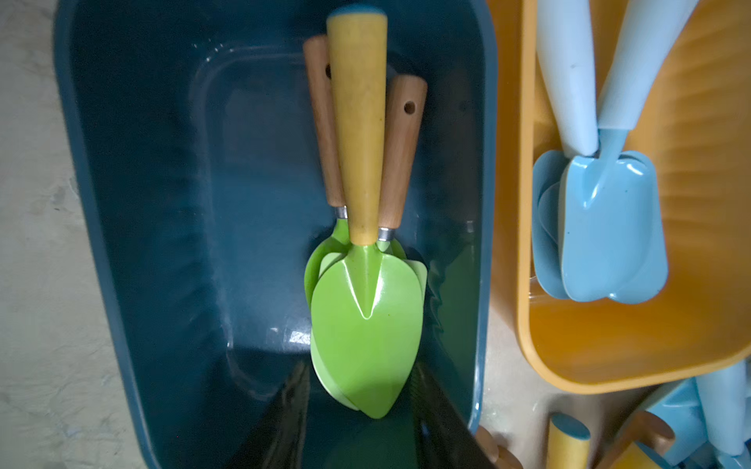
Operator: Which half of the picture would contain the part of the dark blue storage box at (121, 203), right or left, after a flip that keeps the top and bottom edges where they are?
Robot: Right.
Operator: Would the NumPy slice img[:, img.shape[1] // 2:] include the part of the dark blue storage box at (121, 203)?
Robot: No.
